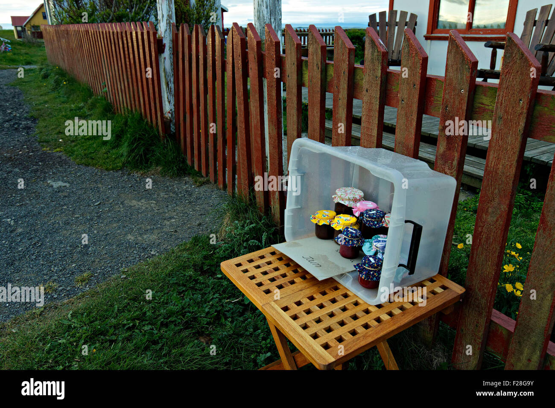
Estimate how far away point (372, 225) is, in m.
2.07
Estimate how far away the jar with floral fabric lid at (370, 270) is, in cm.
181.5
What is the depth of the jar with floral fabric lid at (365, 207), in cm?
212.5
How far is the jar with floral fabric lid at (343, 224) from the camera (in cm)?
209.4
